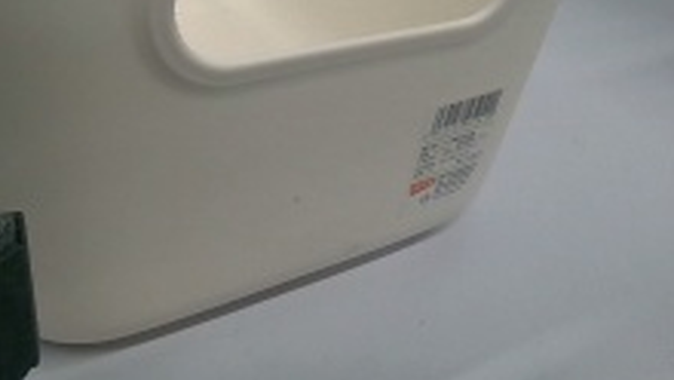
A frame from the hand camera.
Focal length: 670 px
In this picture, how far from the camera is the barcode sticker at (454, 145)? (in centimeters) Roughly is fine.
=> 20
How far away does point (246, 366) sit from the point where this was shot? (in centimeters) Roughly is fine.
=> 19
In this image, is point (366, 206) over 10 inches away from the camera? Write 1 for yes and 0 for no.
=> 0
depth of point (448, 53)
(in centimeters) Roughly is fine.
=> 17
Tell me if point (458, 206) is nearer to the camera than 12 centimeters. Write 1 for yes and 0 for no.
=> 0
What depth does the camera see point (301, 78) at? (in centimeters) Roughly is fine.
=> 15
